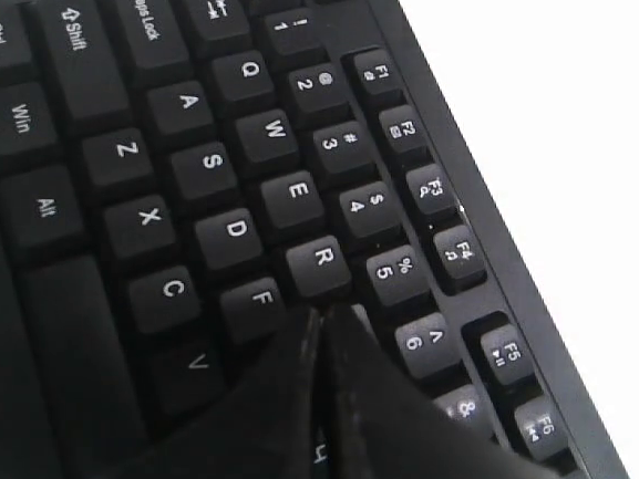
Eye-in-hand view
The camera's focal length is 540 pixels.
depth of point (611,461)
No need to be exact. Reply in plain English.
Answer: Measured from the camera, point (611,461) is 14 cm away.
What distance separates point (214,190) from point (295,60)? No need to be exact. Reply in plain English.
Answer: The distance separating point (214,190) and point (295,60) is roughly 5 cm.
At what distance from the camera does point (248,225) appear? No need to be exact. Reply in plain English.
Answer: From where the picture was taken, point (248,225) is about 14 cm away.
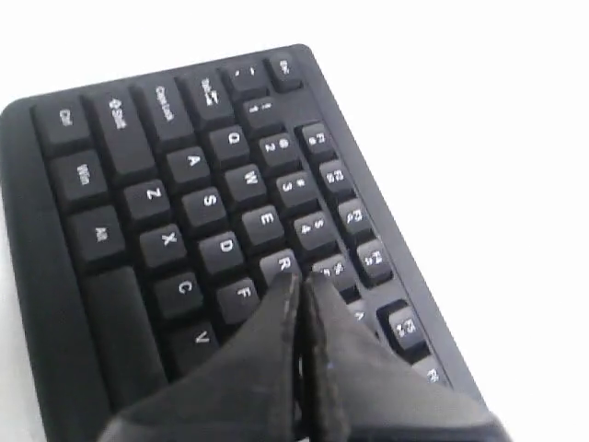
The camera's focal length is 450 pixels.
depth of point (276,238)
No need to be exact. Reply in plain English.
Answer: Measured from the camera, point (276,238) is 18 cm away.
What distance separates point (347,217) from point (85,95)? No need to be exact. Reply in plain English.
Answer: The distance separating point (347,217) and point (85,95) is roughly 12 cm.
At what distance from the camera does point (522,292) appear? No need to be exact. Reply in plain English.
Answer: From where the picture was taken, point (522,292) is about 23 cm away.
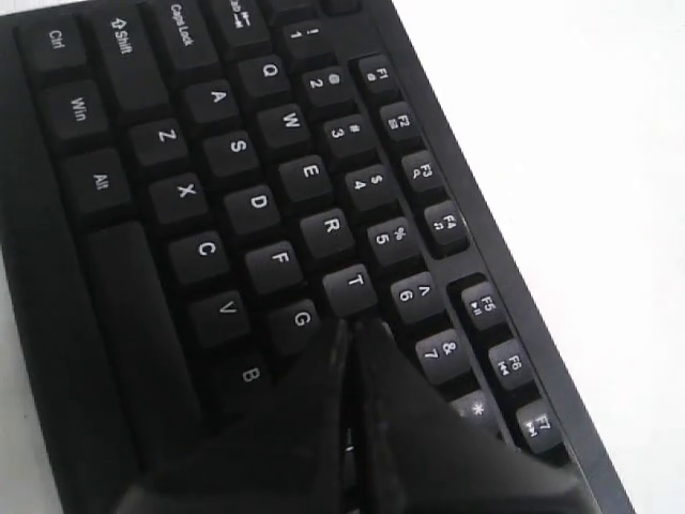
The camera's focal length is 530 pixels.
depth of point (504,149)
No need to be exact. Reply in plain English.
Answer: Measured from the camera, point (504,149) is 21 cm away.
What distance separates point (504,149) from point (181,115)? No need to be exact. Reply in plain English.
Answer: The distance separating point (504,149) and point (181,115) is roughly 13 cm.
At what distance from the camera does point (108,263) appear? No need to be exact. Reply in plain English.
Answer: From where the picture was taken, point (108,263) is about 15 cm away.
